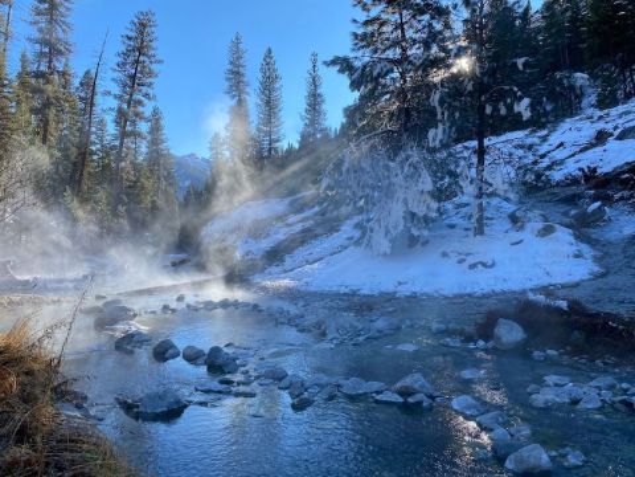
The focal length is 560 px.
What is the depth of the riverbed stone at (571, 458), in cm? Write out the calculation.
Endpoints: (560, 458), (586, 458)
True size ≈ 34.2 cm
Size in pixels = 586 - 560 = 26 px
Distance from the camera = focal length × true size / size in pixels = 560 × 34.2 / 26 = 736.6 cm
